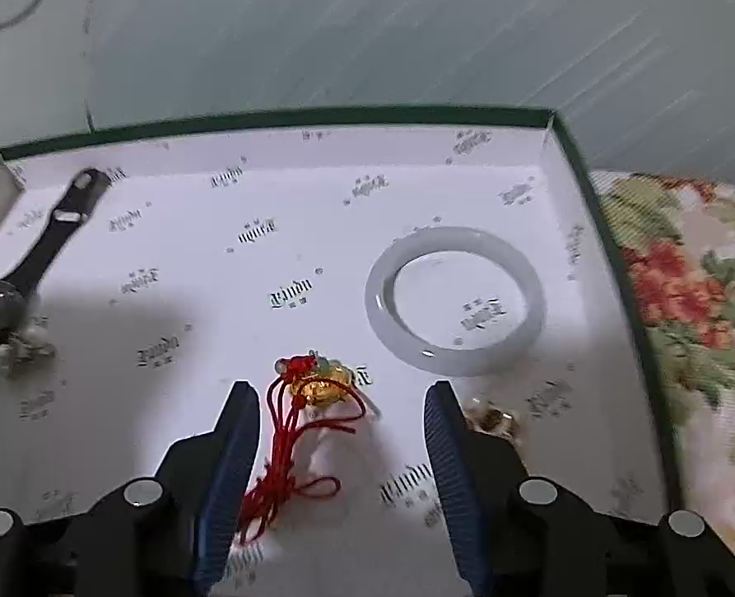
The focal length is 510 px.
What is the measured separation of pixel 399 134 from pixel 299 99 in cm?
8.2

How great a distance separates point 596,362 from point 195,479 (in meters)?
0.15

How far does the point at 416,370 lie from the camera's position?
0.596 ft

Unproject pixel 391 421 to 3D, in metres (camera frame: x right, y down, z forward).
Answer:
(0.008, 0.042, 0.170)

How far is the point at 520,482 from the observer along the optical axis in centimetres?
8.3

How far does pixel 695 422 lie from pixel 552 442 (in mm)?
62

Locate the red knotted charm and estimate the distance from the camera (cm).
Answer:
[311, 398], 17.1 cm

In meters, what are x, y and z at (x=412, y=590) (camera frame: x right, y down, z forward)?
(0.014, 0.088, 0.134)

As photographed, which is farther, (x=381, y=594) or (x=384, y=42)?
(x=384, y=42)

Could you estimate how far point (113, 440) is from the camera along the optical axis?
0.546 ft

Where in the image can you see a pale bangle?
(455, 308)

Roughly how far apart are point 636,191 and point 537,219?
70 mm

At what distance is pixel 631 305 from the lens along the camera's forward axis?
15.6cm

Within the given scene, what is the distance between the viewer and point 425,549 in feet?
0.46

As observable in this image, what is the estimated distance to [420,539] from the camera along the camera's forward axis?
14.4 cm

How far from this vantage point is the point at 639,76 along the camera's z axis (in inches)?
9.70

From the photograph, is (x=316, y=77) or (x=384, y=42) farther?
(x=316, y=77)

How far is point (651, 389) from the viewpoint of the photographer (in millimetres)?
137

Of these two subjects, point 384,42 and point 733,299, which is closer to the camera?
point 733,299
